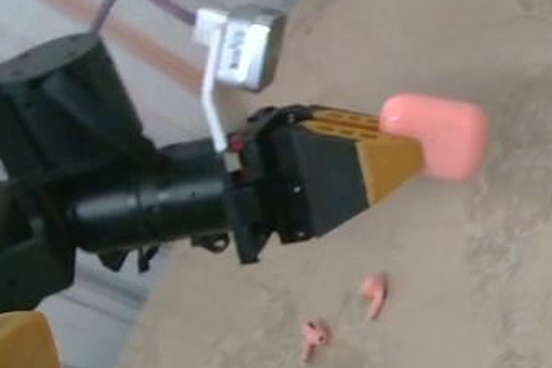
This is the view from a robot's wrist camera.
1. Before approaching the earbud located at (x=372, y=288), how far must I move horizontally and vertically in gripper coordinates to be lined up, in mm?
6 mm left, 266 mm down.
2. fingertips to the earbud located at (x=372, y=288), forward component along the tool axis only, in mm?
Approx. 307 mm.
